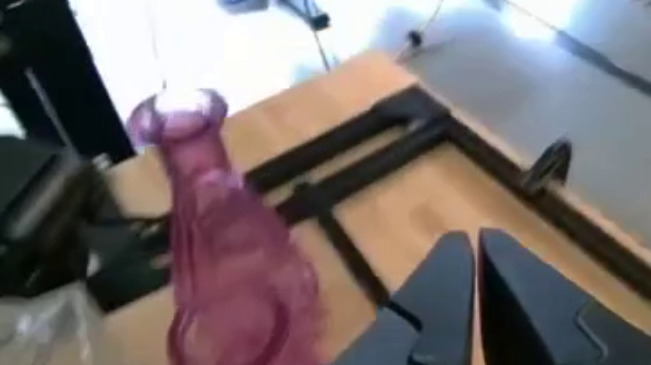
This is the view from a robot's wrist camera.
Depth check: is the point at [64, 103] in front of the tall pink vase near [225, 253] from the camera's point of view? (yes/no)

No

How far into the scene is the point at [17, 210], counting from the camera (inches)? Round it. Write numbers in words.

Sixteen inches

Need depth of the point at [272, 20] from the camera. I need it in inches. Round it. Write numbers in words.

Ninety-seven inches

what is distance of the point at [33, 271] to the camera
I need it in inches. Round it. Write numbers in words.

Sixteen inches

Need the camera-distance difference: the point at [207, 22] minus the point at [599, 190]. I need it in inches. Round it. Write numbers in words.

Thirty-five inches

